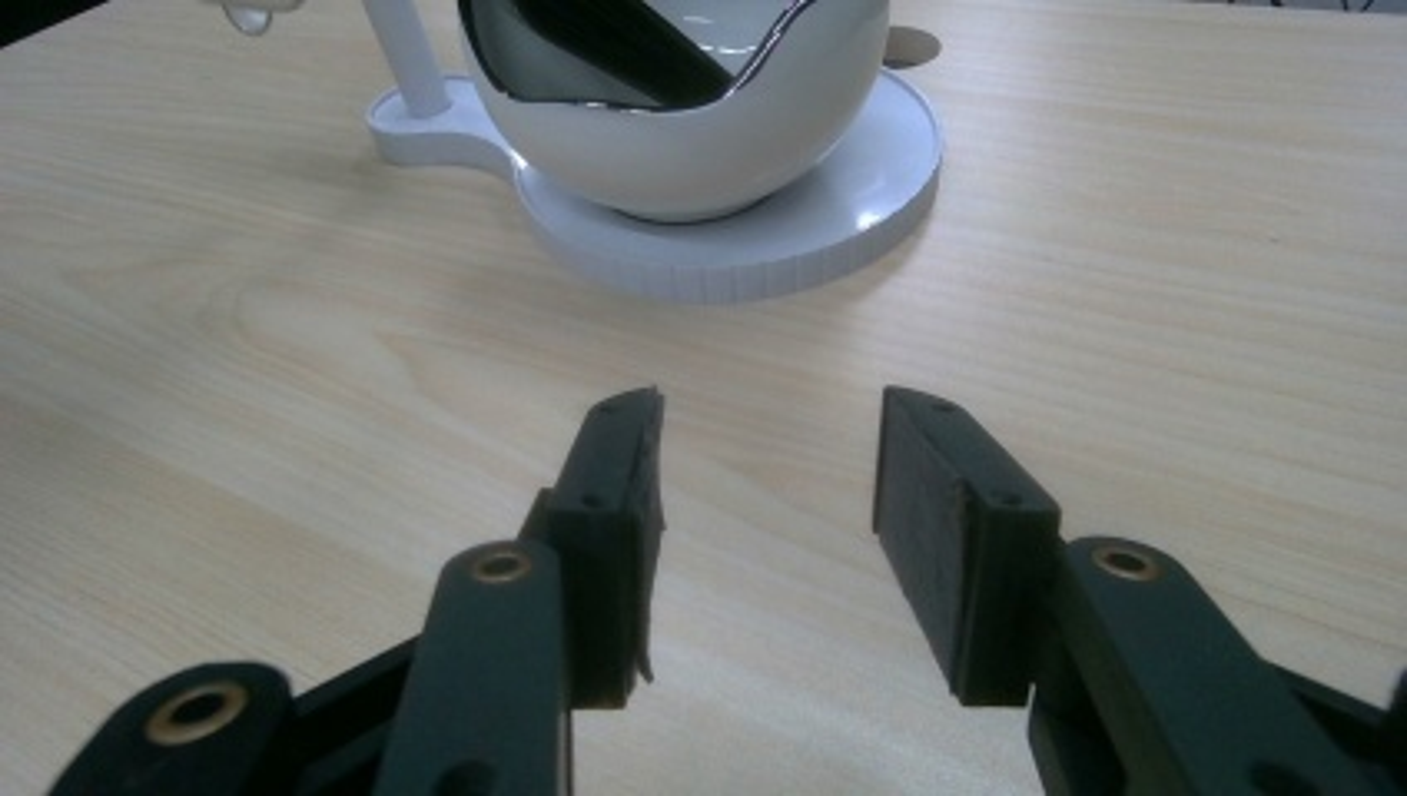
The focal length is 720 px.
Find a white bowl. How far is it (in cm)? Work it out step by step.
Location: (671, 160)
Edge pixels: (489, 111), (857, 111)
Apparent size = 857 − 489 = 368 px
Real size ≈ 11.1 cm
Depth = focal length × real size / apparent size = 720 × 11.1 / 368 = 21.7 cm
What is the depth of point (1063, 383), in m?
0.205
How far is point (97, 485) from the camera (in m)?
0.219
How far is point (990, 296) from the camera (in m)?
0.232
